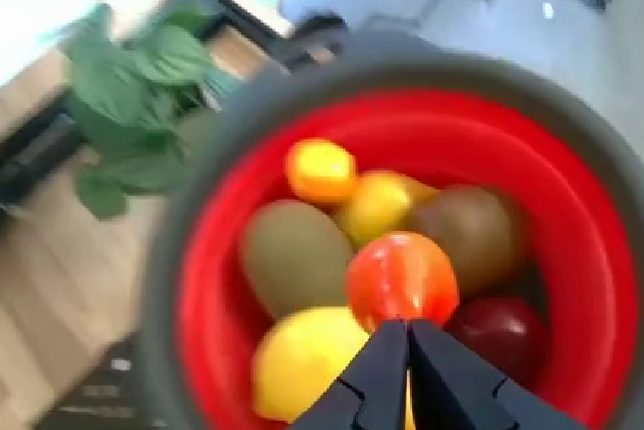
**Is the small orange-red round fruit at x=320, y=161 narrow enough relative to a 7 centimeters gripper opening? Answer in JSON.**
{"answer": true}

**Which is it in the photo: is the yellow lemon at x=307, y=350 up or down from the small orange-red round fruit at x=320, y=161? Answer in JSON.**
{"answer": "down"}

